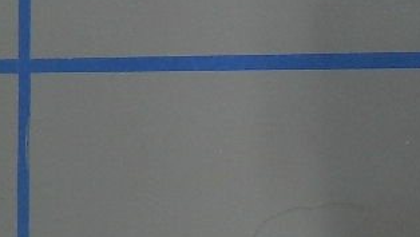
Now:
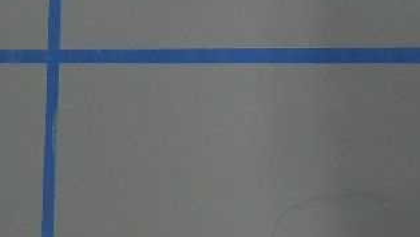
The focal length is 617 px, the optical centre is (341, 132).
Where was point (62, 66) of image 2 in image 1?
[33, 76]
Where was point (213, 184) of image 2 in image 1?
[189, 194]
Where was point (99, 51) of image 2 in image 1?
[71, 60]
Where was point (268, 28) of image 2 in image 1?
[242, 34]
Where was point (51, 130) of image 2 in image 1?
[24, 142]
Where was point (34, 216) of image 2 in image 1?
[8, 229]
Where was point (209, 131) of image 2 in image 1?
[184, 141]
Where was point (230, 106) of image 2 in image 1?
[205, 115]
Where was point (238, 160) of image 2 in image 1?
[215, 169]
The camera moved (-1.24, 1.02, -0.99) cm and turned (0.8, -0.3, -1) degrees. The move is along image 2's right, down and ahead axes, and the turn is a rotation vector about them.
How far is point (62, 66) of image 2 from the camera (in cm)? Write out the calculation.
Match in image 1: (33, 76)
Lens distortion: small
With the camera's turn undone = (33, 76) rotated by (-0.8, 0.3, 1) degrees = (38, 79)
Shift in x = 38 - 62 = -24 px
Pixels from centre = 38 - 341 = -303 px
Depth = (focal length · move right - pixels from centre · move ahead) / shift = (617 · (-1.24) - (-303) · (-0.99)) / (-24) = (-765.08 - 299.97) / (-24) = -1065.05 / (-24) = 44.4 cm
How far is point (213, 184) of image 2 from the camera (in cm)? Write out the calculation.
Match in image 1: (189, 194)
Lens distortion: small
With the camera's turn undone = (189, 194) rotated by (-0.8, 0.3, 1) degrees = (191, 200)
Shift in x = 191 - 213 = -22 px
Pixels from centre = 191 - 341 = -150 px
Depth = (focal length · move right - pixels from centre · move ahead) / shift = (617 · (-1.24) - (-150) · (-0.99)) / (-22) = (-765.08 - 148.5) / (-22) = -913.58 / (-22) = 41.5 cm
